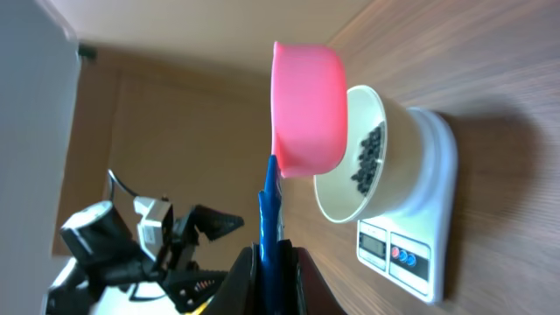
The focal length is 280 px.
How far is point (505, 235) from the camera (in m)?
0.247
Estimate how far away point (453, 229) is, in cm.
29.7
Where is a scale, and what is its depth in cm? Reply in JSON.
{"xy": [401, 248], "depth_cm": 34.0}
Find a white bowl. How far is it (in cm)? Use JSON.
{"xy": [345, 206], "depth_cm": 38.1}
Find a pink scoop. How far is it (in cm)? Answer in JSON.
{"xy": [308, 99], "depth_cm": 12.5}
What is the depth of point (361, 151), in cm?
41.5
